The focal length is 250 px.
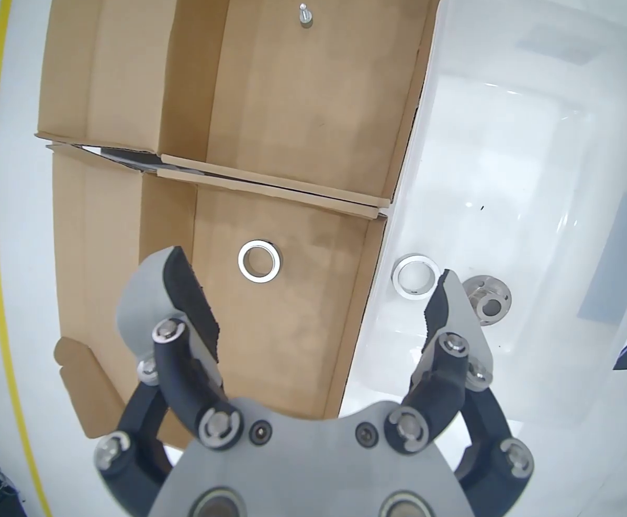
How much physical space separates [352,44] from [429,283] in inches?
10.12

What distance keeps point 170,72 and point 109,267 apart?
20.9 cm

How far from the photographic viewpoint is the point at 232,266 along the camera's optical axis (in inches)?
11.98

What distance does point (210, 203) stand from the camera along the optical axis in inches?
11.53

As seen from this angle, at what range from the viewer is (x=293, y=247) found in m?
0.288

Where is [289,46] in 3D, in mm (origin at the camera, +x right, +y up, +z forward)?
(-25, 218, 248)

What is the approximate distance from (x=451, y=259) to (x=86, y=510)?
3.380 feet

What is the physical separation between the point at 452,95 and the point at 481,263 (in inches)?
6.73

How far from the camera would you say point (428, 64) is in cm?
15.9

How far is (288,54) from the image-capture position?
25.0cm

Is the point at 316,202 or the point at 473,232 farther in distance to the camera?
the point at 473,232

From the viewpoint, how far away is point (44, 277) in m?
0.409

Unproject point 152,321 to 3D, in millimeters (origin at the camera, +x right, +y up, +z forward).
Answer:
(-53, -21, 80)

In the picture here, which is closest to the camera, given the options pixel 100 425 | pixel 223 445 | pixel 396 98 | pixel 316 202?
pixel 223 445

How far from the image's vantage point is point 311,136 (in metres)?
0.261

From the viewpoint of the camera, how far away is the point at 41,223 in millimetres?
389

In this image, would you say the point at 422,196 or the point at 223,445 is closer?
the point at 223,445

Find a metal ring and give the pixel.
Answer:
(258, 260)
